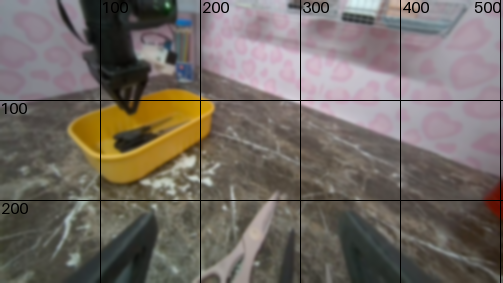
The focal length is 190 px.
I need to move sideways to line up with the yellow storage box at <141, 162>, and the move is 16.8 centimetres left.
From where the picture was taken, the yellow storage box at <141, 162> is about 30.0 centimetres away.
